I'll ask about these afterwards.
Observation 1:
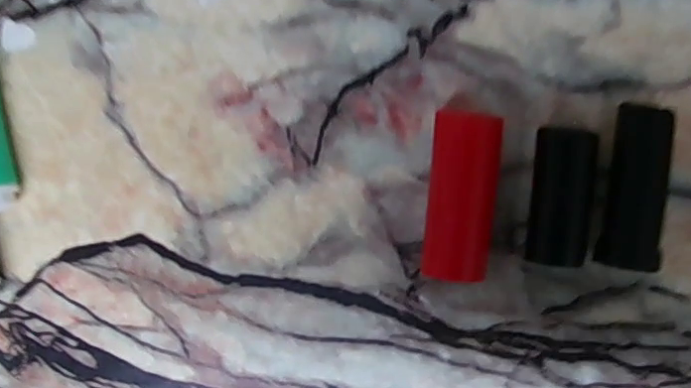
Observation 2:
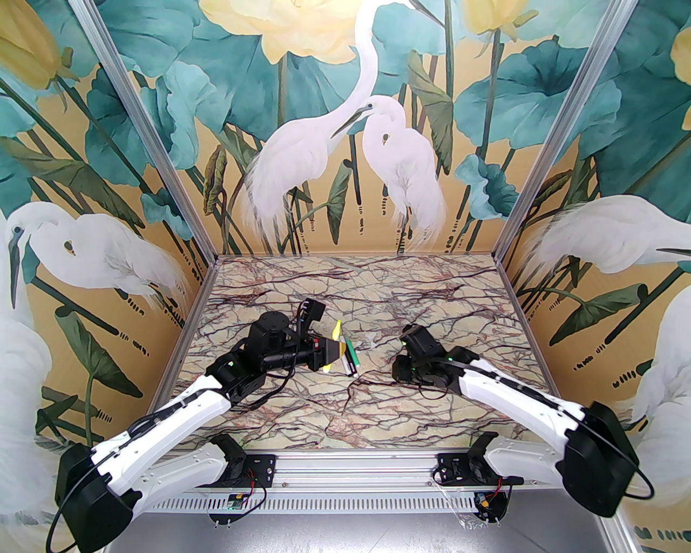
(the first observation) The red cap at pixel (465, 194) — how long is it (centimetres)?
3.8 cm
